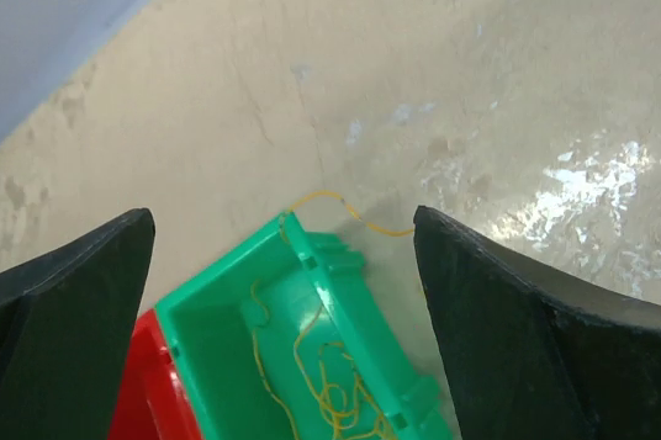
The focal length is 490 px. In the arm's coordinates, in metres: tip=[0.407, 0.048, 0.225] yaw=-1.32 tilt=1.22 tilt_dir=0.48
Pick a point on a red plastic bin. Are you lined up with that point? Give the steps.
Red plastic bin: pixel (153, 417)
Going straight down, the gripper lands at: (447, 259)
Offset right in the picture ≈ -0.249 m
Offset up in the picture ≈ -0.119 m
Picture right, in the arm's axes = (cos(yaw), sin(yaw)) = (cos(-1.32), sin(-1.32)) = (0.248, -0.969)
Picture up, in the arm's axes = (-sin(yaw), cos(yaw)) = (0.969, 0.248)
Move = offset right × picture right + offset up × picture up = -0.249 × (0.248, -0.969) + (-0.119) × (0.969, 0.248) = (-0.177, 0.212) m
Goal = tip + move = (0.407, 0.048) + (-0.177, 0.212) = (0.230, 0.260) m
Distance to move = √((-0.177)² + 0.212²) = 0.276 m
Lined up (within 0.02 m)? 0.276 ≥ 0.02, so no
